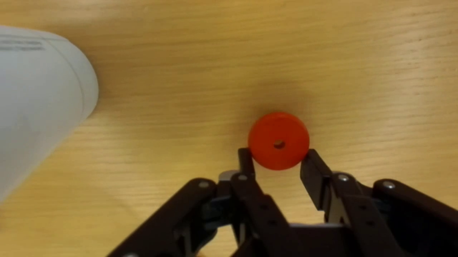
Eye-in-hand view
I'm wondering whether the separate orange disc @ (279, 139) is less wide than 90 mm. Answer yes or no.
yes

Where along the depth axis is the separate orange disc @ (279, 139), counting from the camera?
~158 mm

